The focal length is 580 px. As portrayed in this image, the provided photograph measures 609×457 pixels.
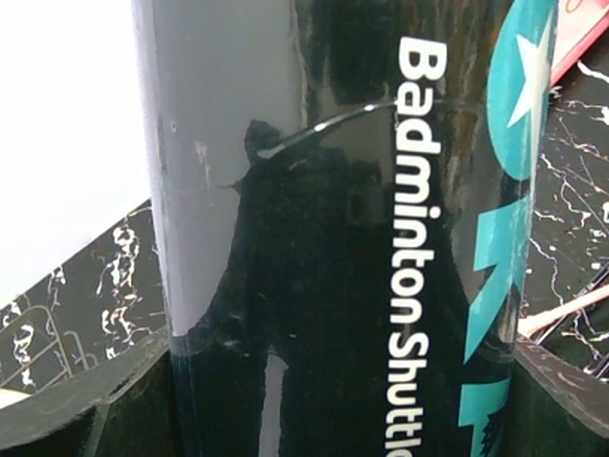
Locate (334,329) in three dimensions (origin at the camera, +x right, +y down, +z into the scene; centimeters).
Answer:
(0.4, 1.4, 8.1)

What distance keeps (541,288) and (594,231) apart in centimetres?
6.4

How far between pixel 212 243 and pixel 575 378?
0.214ft

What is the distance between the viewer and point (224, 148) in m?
0.078

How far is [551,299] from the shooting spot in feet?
1.368

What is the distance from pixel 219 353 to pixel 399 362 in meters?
0.028

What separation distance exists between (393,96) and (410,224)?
1.7 centimetres

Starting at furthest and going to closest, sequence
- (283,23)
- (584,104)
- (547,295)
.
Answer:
(584,104)
(547,295)
(283,23)

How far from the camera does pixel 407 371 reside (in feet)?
0.275

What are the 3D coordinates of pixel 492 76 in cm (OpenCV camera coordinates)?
(2.4, -1.9, 7.3)

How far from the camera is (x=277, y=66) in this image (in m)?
0.071

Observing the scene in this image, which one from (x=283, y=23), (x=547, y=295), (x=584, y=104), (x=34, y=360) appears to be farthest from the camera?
(x=34, y=360)

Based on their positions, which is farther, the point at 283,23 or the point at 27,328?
the point at 27,328

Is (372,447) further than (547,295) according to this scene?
No

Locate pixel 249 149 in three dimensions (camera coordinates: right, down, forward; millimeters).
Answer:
(-7, -10, 76)

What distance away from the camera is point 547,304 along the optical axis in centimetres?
41.6

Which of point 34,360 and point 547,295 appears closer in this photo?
point 547,295

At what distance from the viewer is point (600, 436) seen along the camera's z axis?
0.073 m

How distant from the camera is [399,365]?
8.3 cm

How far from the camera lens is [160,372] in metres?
0.111

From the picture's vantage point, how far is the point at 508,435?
0.373 feet
